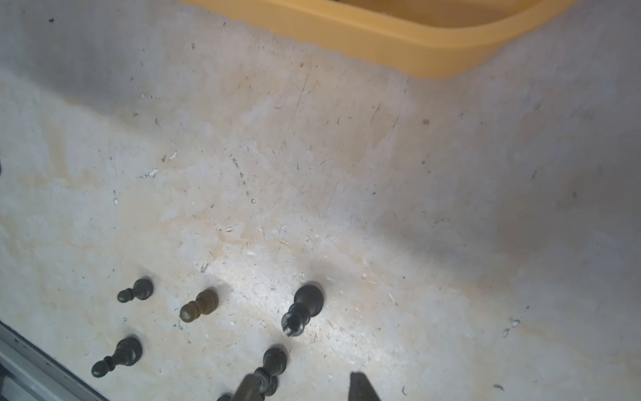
**i need the depth for pixel (539, 70)
Use centimeters. Round it. Number only.**
15

**Find the distance between pixel (496, 114) and the camera. Use centimeters. Round it. Number only.**
16

**How much distance separates the camera from pixel (626, 222) (centimeters)? Round it. Number only.**
15

**nearer the camera? pixel (85, 267) or pixel (245, 277)**
pixel (245, 277)

**Checking: how far is pixel (418, 330) from pixel (543, 63) (centimeters)? Round it. Number only.**
15

**please estimate depth for pixel (418, 330)
Use centimeters. Round it. Number only.**
17

**the depth at pixel (543, 63) (centimeters)? Round it. Number only.**
15

**Determine the distance from pixel (539, 70) to pixel (245, 277). Use centimeters. Round it. Number only.**
20

